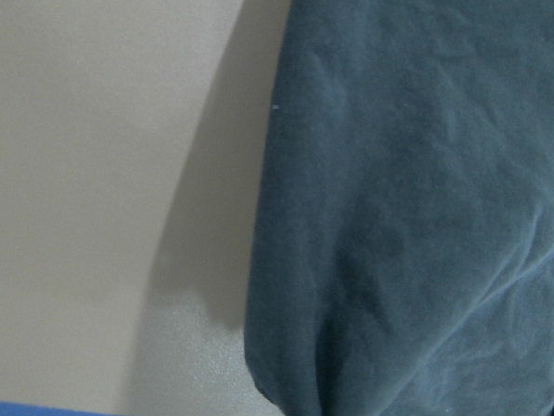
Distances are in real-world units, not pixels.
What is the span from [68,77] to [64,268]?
0.063m

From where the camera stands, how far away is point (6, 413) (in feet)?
0.503

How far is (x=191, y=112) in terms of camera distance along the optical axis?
0.149 m

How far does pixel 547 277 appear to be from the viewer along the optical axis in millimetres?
239

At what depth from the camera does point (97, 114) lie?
138 millimetres

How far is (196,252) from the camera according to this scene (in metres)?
0.164

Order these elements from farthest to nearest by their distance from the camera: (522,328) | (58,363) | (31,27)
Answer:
(522,328)
(58,363)
(31,27)

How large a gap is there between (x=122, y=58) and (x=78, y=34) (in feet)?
0.044

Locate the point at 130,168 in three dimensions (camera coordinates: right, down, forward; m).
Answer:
(-0.050, -0.013, 0.147)

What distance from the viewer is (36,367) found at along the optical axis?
0.153 m

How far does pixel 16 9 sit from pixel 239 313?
12.8 cm

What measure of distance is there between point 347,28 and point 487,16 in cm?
6.9

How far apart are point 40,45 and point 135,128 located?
0.035 m

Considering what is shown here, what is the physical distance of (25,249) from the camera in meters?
0.141

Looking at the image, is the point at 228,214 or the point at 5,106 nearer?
the point at 5,106

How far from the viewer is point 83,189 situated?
0.469ft

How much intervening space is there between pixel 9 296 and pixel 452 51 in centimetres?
19.2

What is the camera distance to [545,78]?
20.2 cm

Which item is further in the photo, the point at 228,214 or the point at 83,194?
the point at 228,214

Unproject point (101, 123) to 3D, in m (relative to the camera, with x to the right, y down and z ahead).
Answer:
(-0.056, -0.027, 0.140)

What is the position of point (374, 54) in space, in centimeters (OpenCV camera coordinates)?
(3.8, -6.0, 16.8)

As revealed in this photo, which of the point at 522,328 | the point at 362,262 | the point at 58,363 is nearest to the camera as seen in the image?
the point at 58,363

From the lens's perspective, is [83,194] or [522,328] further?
[522,328]
